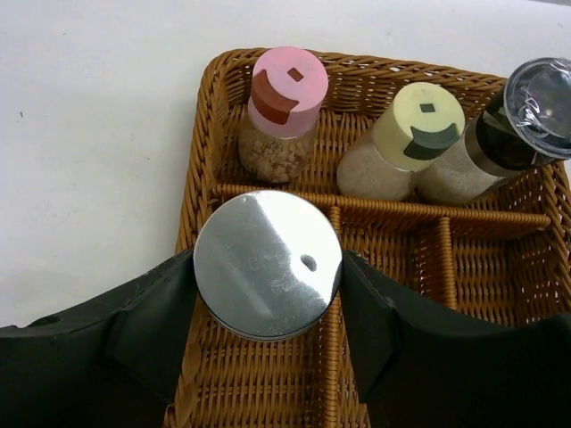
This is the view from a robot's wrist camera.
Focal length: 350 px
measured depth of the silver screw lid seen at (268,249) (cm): 13.5
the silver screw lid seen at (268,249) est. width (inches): 2.2
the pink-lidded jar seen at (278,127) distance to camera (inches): 8.7
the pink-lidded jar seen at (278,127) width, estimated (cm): 4.6
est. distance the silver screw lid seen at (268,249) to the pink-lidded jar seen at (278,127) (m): 0.111
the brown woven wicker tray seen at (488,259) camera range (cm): 30.5
